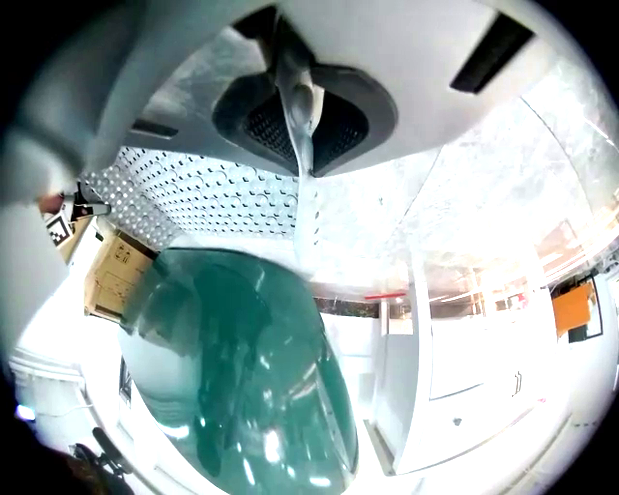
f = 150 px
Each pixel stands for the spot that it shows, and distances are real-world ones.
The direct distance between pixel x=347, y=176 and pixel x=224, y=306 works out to 40.8 centimeters.
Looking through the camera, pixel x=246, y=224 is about 30.9 centimeters away.
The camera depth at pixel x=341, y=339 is 77.6 centimeters.
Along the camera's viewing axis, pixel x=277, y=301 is 40.6 centimeters out.
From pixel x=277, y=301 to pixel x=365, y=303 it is 68.1 centimeters.
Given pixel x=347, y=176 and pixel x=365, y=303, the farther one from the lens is pixel x=365, y=303.
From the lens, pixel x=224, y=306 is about 33.7 centimeters away.
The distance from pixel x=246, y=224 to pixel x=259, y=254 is 16.6 centimeters.
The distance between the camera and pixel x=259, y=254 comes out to 45.4 centimeters.
